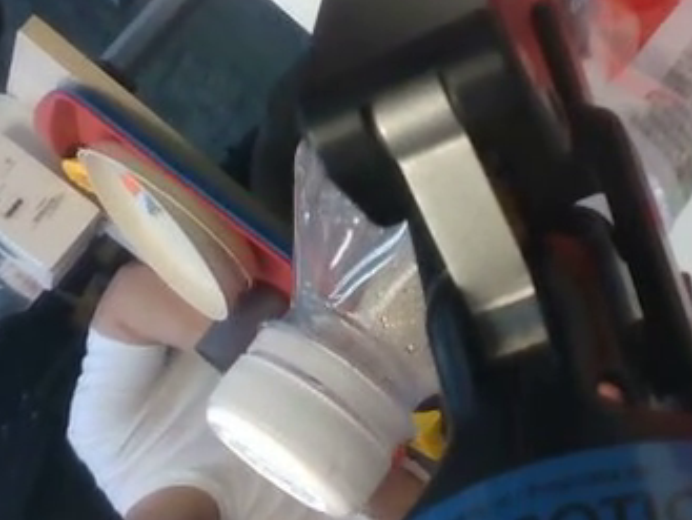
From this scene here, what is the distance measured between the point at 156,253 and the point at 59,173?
0.144m

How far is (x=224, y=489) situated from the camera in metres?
1.972

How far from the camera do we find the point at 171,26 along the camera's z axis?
158.3cm

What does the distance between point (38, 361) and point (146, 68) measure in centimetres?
310.6

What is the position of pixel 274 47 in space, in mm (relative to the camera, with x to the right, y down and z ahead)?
(-160, -477, 2870)

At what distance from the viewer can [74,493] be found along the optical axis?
207.2cm

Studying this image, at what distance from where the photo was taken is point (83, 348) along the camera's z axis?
14.725 ft

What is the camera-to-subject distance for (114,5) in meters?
1.776

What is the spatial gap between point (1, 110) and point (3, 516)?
3203 mm

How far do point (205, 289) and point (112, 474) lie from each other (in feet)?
2.427

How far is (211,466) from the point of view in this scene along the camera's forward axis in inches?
77.61

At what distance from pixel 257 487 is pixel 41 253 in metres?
0.669

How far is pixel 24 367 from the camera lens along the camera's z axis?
4453 millimetres

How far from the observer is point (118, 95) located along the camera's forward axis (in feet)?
4.162

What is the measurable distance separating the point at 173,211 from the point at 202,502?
0.830 meters

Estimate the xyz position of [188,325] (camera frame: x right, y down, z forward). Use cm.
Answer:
(-21.7, 9.0, 177.2)

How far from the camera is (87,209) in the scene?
146.5 centimetres

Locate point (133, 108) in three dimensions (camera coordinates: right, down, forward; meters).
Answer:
(-0.209, -0.149, 1.270)
